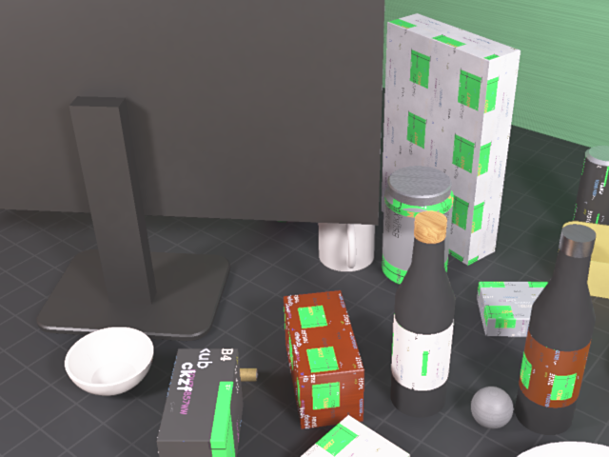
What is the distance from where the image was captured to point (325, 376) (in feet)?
2.624

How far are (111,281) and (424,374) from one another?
0.412 metres

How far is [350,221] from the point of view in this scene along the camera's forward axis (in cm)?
93.1

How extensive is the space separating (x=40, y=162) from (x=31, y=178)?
0.090 feet

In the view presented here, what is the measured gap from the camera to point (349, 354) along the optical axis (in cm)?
82.2

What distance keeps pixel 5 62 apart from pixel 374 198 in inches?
17.08

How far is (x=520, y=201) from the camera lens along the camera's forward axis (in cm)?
120.5

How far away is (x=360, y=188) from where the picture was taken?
0.905m

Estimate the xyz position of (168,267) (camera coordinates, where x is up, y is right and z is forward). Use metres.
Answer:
(-0.052, -0.182, 1.069)

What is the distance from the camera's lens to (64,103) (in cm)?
89.0

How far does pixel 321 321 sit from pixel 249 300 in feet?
0.582

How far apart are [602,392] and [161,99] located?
0.580 m

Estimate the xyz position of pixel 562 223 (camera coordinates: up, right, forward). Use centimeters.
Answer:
(0.8, 37.5, 115.2)

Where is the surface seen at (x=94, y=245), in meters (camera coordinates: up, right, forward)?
(-0.024, -0.299, 1.135)

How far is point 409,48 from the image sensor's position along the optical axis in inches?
39.95

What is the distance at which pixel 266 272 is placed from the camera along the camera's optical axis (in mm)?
1069

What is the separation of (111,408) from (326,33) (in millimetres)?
461

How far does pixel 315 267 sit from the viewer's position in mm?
1077
